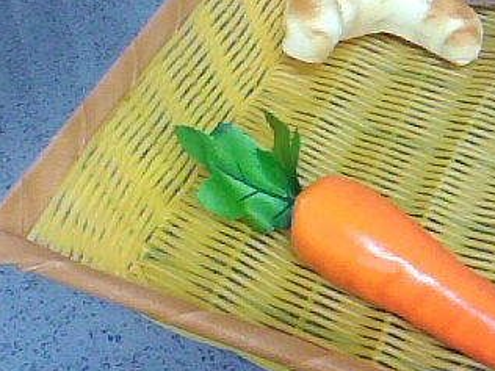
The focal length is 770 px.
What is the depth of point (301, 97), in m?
0.400
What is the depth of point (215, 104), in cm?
36.8
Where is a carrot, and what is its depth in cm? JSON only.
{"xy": [354, 237], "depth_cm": 30.9}
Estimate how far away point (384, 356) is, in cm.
31.1
